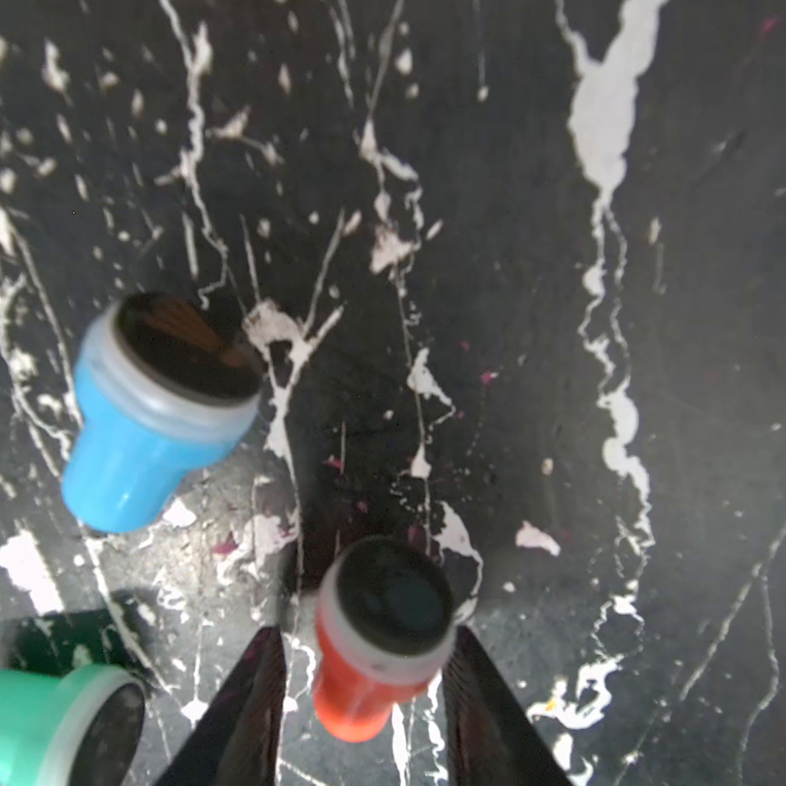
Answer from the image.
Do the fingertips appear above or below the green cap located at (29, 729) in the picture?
above

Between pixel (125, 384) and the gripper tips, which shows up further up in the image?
pixel (125, 384)

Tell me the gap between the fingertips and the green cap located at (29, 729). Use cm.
6.7 cm

